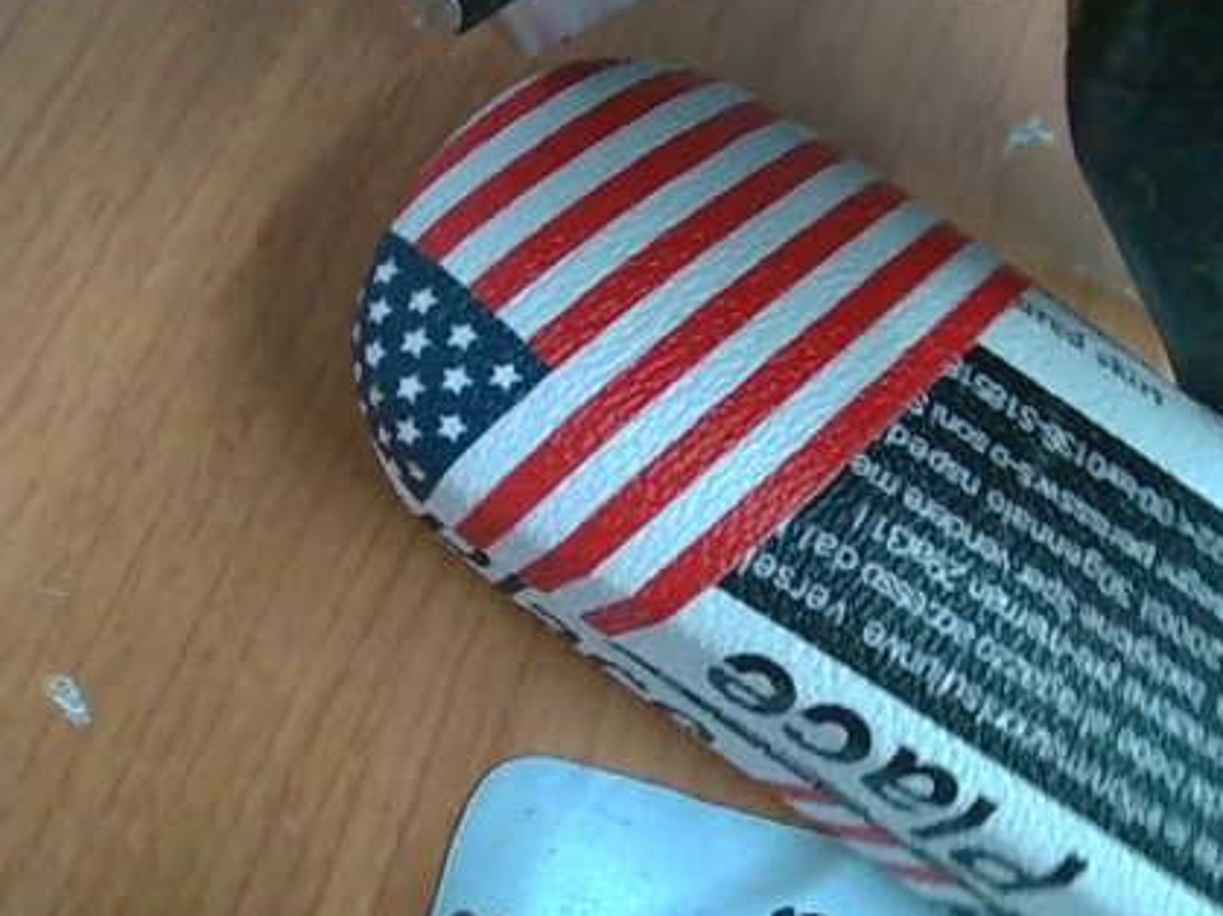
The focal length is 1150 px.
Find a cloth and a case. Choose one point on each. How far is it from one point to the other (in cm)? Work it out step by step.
Cloth: at (605, 864), depth: about 13.3 cm
Case: at (953, 573), depth: about 10.5 cm
Offset across the image: about 4.7 cm
Depth offset = 13.3 - 10.5 = 2.8 cm
Distance = sqrt(offset across the image^2 + depth offset^2) = sqrt(4.7^2 + 2.8^2) = 5.5 cm
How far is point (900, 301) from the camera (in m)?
0.108
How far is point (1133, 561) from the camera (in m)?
0.108
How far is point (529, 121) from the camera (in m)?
0.114
